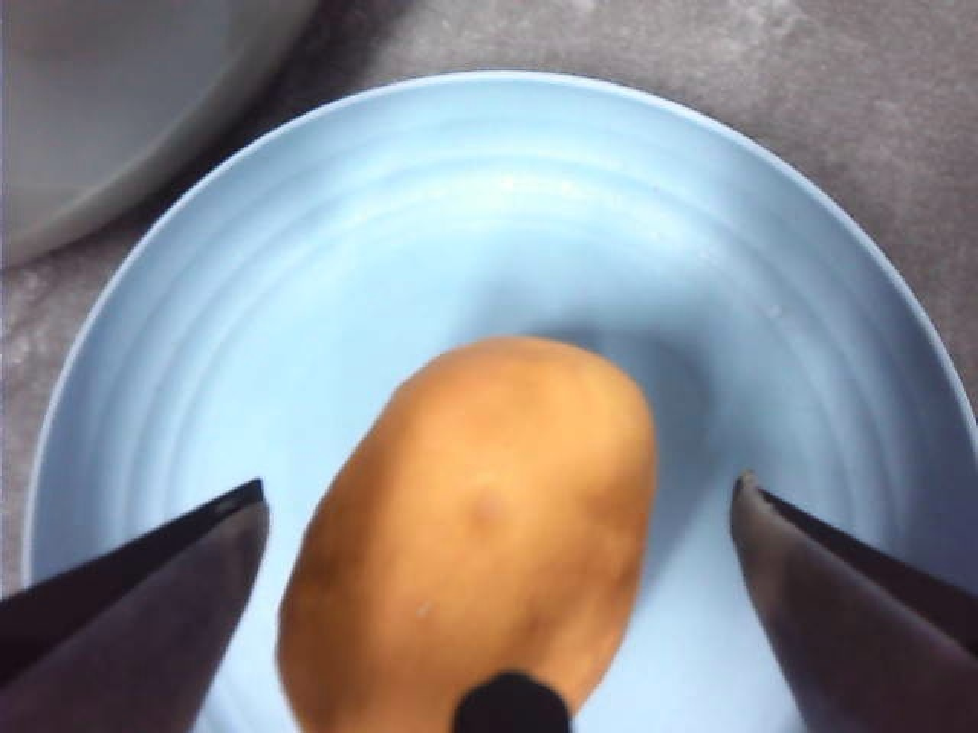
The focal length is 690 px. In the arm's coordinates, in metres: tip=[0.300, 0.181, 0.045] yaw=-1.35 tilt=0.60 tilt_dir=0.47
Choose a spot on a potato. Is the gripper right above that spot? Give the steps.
Potato: at (474, 545)
Going straight down, the gripper lands at: (500, 497)
Gap right in the image ≈ 0.000 m
Gap up in the image ≈ -0.007 m
Image right, in the arm's axes = (cos(yaw), sin(yaw)) = (cos(-1.35), sin(-1.35)) = (0.219, -0.976)
Image up, in the arm's axes = (-sin(yaw), cos(yaw)) = (0.976, 0.219)
Move = gap right × image right + gap up × image up = 0.000 × (0.219, -0.976) + (-0.007) × (0.976, 0.219) = (-0.007, -0.002) m
Target = tip + move = (0.300, 0.181) + (-0.007, -0.002) = (0.293, 0.179) m
Length of the move = √((-0.007)² + (-0.002)²) = 0.007 m
Lined up (within 0.02 m)? 0.007 < 0.02, so yes
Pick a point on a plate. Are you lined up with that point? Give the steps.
Plate: at (422, 217)
Going straight down, the gripper lands at: (500, 497)
Gap right in the image ≈ -0.023 m
Gap up in the image ≈ 0.069 m
Image right, in the arm's axes = (cos(yaw), sin(yaw)) = (cos(-1.35), sin(-1.35)) = (0.219, -0.976)
Image up, in the arm's axes = (-sin(yaw), cos(yaw)) = (0.976, 0.219)
Move = gap right × image right + gap up × image up = -0.023 × (0.219, -0.976) + 0.069 × (0.976, 0.219) = (0.062, 0.038) m
Target = tip + move = (0.300, 0.181) + (0.062, 0.038) = (0.362, 0.219) m
Length of the move = √(0.062² + 0.038²) = 0.073 m
Lined up (within 0.02 m)? 0.073 ≥ 0.02, so no
